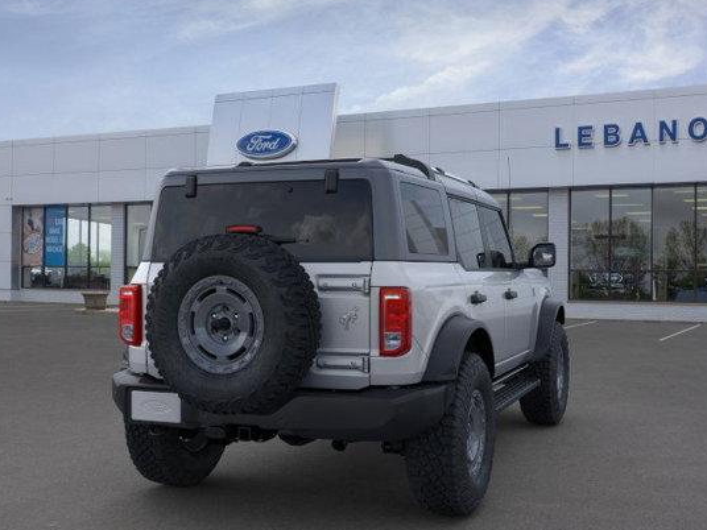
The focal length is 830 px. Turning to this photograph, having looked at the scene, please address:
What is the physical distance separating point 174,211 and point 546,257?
3179 millimetres

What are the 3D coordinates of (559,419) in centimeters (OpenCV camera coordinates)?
(186, 139, 751)

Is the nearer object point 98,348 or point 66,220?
point 98,348

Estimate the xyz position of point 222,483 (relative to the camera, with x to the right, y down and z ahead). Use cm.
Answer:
(-86, 142, 542)

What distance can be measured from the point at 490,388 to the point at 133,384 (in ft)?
6.75

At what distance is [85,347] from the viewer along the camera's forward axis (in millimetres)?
14121

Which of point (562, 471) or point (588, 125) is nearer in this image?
point (562, 471)

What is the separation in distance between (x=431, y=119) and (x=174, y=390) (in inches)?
882

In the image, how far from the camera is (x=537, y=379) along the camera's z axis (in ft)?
22.9

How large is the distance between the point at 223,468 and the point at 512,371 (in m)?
2.29

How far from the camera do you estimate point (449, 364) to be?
4.42 m

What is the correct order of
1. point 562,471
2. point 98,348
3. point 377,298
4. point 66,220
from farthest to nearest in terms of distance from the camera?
1. point 66,220
2. point 98,348
3. point 562,471
4. point 377,298

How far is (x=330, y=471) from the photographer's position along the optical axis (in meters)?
5.77

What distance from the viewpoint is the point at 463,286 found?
16.5 ft

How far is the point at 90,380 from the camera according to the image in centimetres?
1011

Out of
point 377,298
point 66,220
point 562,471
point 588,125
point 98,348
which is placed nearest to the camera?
point 377,298

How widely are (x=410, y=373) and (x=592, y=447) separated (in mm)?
2885

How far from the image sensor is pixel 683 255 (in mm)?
23543

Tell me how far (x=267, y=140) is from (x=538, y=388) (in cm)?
2052

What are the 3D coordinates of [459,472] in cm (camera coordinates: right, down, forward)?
(56, 110, 443)

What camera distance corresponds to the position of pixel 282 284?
13.3 feet

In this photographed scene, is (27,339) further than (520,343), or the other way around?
(27,339)

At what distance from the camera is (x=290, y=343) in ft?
13.2
